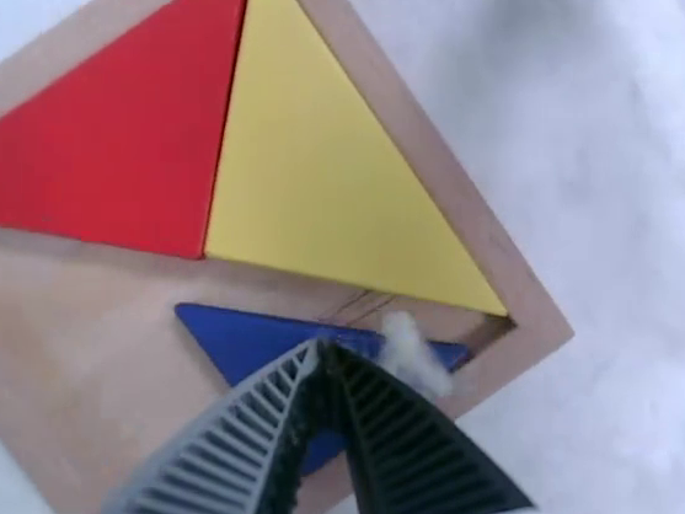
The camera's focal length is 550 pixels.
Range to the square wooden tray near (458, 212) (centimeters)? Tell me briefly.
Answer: It's about 12.8 cm away.
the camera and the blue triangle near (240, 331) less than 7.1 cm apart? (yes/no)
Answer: no
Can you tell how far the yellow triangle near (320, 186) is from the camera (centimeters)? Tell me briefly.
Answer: That's 12.7 cm.
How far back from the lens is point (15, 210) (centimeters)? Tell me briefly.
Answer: 12.7 cm from the camera.
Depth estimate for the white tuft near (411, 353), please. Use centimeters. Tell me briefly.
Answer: It's 12.8 cm away.
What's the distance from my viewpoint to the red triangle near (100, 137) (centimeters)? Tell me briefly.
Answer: Approximately 12.7 cm.
